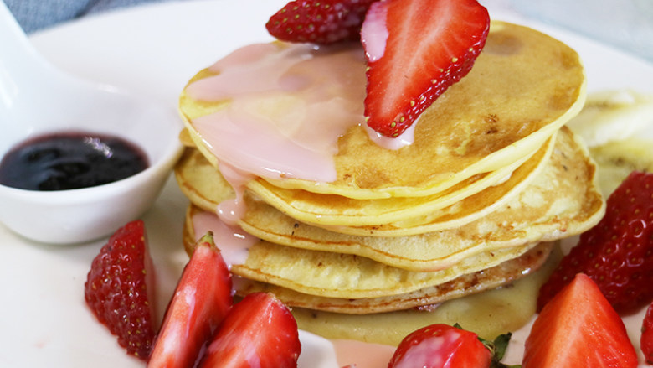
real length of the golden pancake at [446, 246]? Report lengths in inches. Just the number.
4.0

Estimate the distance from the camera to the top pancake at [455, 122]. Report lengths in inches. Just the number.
9.6

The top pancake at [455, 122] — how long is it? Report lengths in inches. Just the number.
3.6

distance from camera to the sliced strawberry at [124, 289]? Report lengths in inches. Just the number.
9.6

